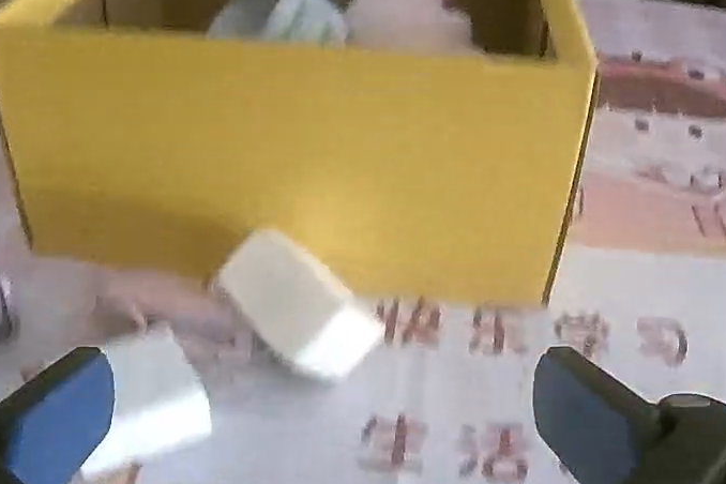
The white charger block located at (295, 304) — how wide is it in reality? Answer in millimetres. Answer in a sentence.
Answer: From the image, the width of the white charger block located at (295, 304) is estimated at 34 millimeters.
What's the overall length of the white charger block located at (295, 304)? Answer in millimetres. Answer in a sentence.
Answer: Physically, the white charger block located at (295, 304) is about 63 millimeters in length.
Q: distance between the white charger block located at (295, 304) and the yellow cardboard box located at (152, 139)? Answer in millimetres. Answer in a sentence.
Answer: Going straight from the white charger block located at (295, 304) to the yellow cardboard box located at (152, 139) covers 87 millimeters.
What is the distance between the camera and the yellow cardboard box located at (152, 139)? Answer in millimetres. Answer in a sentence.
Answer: The photo places the yellow cardboard box located at (152, 139) at a depth of 312 millimeters.
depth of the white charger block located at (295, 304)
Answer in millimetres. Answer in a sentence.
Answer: The photo places the white charger block located at (295, 304) at a depth of 284 millimeters.
